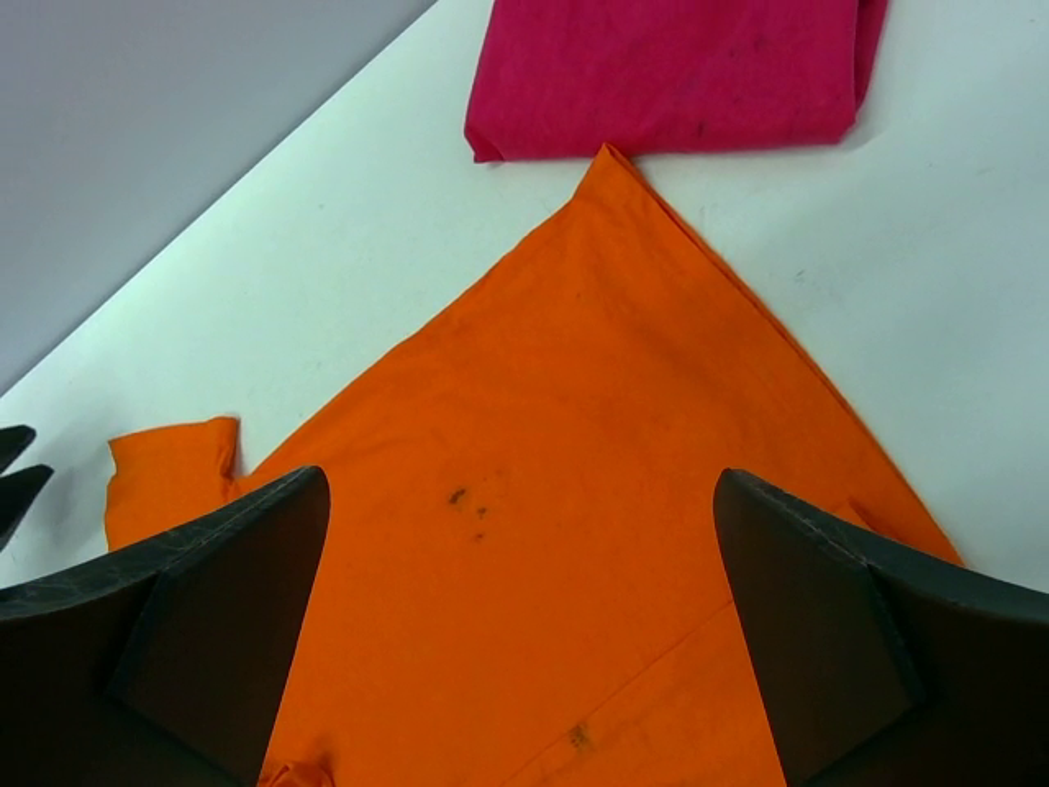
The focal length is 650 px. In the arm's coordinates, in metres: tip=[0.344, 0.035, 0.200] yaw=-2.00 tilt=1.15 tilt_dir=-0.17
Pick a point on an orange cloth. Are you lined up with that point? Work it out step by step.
Orange cloth: pixel (522, 623)
Where the gripper would land, going straight down: (716, 504)
Error right in the image ≈ -0.109 m
Error up in the image ≈ -0.063 m
Image right, in the arm's axes = (cos(yaw), sin(yaw)) = (cos(-2.00), sin(-2.00)) = (-0.416, -0.909)
Image up, in the arm's axes = (-sin(yaw), cos(yaw)) = (0.909, -0.416)
Move = error right * image right + error up * image up = -0.109 * (-0.416, -0.909) + (-0.063) * (0.909, -0.416) = (-0.012, 0.125) m
Target = tip + move = (0.344, 0.035) + (-0.012, 0.125) = (0.332, 0.160) m
Distance to move = sqrt((-0.012)^2 + 0.125^2) = 0.126 m
Lined up (within 0.02 m)? 0.126 >= 0.02, so no
